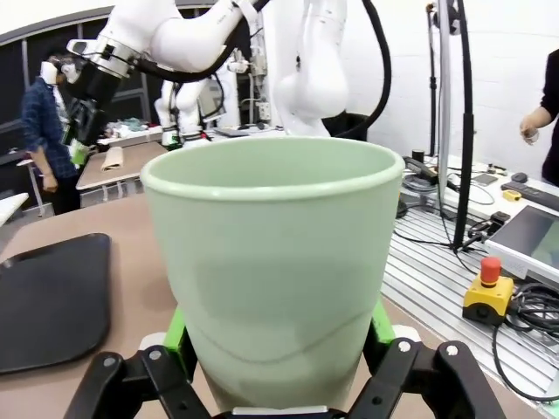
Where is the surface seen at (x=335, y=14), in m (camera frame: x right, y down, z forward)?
(0.137, -0.486, 0.648)

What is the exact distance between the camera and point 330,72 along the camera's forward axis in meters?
0.65

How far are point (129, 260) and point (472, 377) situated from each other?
1.617 ft

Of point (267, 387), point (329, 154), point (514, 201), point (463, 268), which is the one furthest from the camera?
point (514, 201)

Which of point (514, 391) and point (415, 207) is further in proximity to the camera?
point (415, 207)

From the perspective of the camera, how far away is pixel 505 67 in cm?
179.1

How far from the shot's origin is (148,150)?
2165 mm

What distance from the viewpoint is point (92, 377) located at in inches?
3.14

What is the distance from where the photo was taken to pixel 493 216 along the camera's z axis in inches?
27.88

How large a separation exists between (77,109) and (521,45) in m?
2.69

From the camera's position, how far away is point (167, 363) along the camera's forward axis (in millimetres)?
92

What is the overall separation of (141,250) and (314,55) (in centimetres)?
55.0

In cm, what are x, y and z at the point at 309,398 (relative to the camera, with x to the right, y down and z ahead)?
(1.1, 6.6, 10.0)

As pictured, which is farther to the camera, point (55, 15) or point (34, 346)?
point (55, 15)

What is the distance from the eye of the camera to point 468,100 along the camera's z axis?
18.63 inches

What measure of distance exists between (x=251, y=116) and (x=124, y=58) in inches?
183.23

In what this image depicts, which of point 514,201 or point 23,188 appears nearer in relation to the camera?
point 514,201

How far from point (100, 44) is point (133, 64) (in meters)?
0.07

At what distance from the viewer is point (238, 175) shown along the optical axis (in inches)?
5.39

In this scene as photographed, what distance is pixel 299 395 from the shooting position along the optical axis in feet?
0.32

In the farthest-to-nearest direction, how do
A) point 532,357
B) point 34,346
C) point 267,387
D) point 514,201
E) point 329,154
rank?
point 514,201
point 532,357
point 34,346
point 329,154
point 267,387

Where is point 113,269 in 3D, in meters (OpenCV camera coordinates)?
(-0.257, 0.083, 0.444)

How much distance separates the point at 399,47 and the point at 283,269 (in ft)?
10.48
